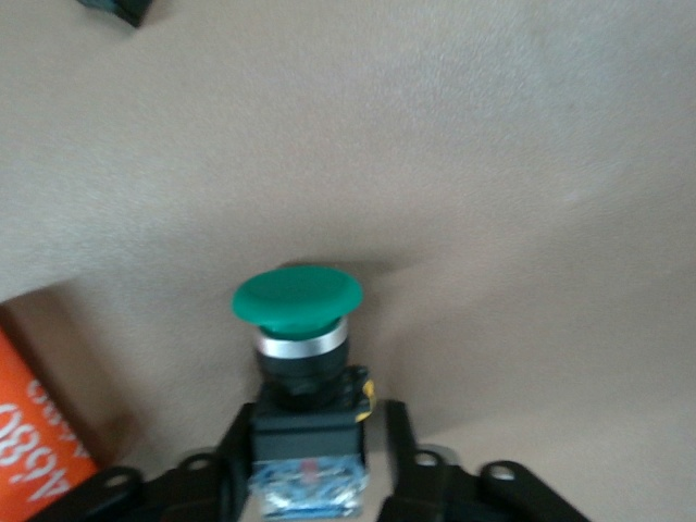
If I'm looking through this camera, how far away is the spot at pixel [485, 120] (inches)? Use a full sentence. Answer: In camera coordinates, the spot at pixel [485, 120] has a depth of 5.3 in.
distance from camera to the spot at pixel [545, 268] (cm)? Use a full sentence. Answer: The distance between the lens and the spot at pixel [545, 268] is 14.5 cm.
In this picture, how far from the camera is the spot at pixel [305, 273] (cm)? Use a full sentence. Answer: Relative to the camera, the spot at pixel [305, 273] sits at a depth of 13.4 cm.
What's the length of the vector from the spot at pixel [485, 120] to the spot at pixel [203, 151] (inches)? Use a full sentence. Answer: distance from the spot at pixel [485, 120] to the spot at pixel [203, 151] is roughly 3.6 in
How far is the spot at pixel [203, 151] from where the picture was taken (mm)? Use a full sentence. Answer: Along the camera's viewing axis, the spot at pixel [203, 151] is 135 mm out.
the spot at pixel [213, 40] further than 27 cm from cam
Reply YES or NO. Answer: NO
